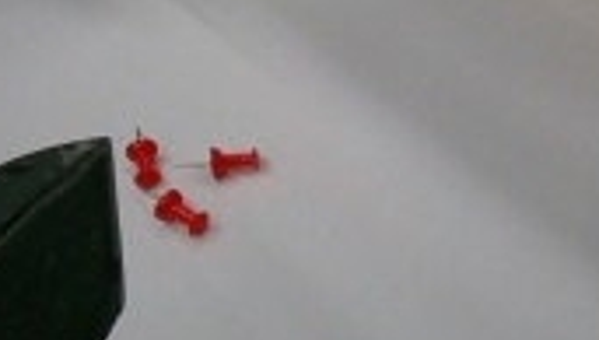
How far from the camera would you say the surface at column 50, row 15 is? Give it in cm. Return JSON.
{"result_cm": 30.0}
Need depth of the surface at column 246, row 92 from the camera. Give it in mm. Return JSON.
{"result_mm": 250}
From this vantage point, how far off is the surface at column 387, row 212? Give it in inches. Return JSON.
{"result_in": 8.1}
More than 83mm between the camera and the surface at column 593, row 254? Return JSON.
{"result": true}
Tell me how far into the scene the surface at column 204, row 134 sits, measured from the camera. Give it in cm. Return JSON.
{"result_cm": 23.9}
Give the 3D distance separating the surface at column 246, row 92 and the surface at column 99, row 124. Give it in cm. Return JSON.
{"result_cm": 4.7}
